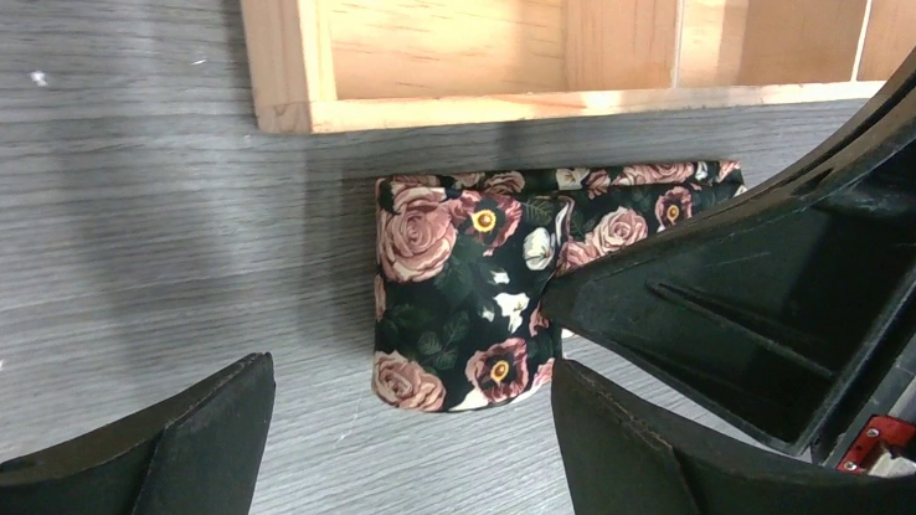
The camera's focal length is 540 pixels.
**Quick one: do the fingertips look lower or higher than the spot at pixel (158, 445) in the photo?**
Higher

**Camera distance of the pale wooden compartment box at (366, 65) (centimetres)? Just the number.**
16.0

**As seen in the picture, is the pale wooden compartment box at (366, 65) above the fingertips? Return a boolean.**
True

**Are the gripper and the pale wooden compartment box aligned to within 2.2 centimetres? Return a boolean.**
False

